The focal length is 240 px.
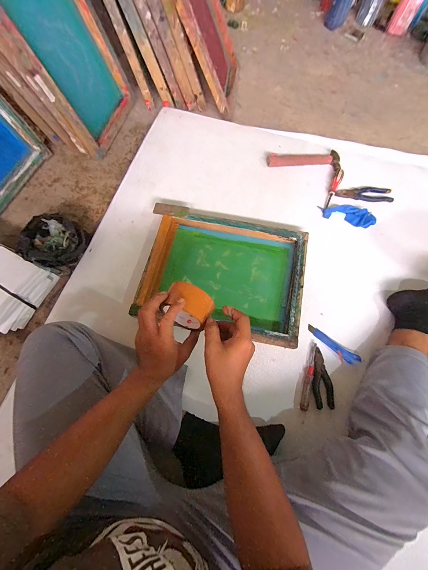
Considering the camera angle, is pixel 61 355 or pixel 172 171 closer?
pixel 61 355

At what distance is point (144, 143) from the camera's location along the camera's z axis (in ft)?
2.884

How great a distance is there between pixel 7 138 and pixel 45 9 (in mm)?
373

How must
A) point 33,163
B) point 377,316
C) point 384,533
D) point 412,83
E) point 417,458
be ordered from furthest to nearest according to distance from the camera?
point 412,83 > point 33,163 > point 377,316 > point 417,458 > point 384,533

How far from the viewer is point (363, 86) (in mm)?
1074

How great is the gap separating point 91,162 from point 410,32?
1602 millimetres

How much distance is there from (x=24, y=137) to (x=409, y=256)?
132.2cm

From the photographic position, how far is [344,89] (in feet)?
3.488

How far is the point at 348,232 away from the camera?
2.601 feet

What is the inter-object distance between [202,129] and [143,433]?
0.972m

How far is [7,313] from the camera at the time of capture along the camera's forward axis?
24.98 inches

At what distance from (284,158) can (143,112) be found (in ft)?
2.079

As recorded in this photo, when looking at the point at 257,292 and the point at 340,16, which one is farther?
the point at 340,16

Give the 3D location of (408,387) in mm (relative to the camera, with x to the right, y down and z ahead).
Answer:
(422, 224, 529)

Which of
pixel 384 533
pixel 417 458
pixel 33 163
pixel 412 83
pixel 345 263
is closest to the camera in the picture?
pixel 384 533

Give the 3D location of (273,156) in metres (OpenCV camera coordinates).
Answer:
(0.209, -0.457, 0.861)

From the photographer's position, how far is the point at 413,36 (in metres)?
1.160

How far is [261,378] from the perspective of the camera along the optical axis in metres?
0.649

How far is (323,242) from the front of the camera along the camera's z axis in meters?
0.789

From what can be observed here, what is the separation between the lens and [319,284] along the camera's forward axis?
738 millimetres

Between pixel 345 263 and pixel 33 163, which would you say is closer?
pixel 345 263

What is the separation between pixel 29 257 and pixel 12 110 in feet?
1.663

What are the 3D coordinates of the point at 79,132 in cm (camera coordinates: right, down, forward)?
(-44.5, -50.6, 80.7)
